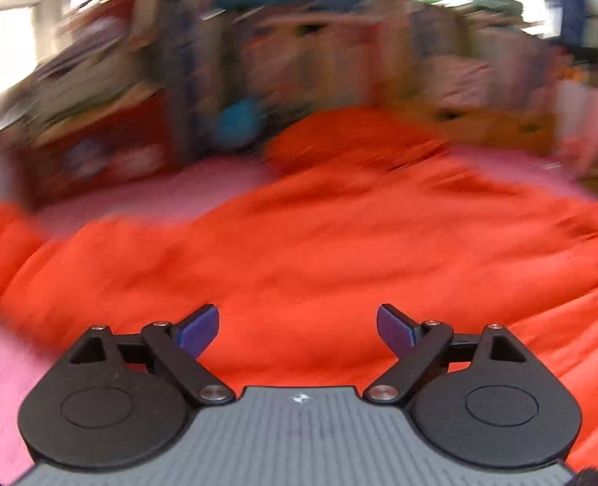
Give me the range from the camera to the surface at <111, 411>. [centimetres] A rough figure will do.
Close to 4 cm.

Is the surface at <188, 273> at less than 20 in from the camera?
yes

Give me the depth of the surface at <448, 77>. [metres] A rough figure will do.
Approximately 0.40 m.

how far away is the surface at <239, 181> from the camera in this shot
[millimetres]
Around 392 mm.

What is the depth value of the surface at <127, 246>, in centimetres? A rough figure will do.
The camera is 20 cm from the surface at <127, 246>.

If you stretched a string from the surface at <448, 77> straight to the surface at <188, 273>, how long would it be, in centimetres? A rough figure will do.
About 52 cm.

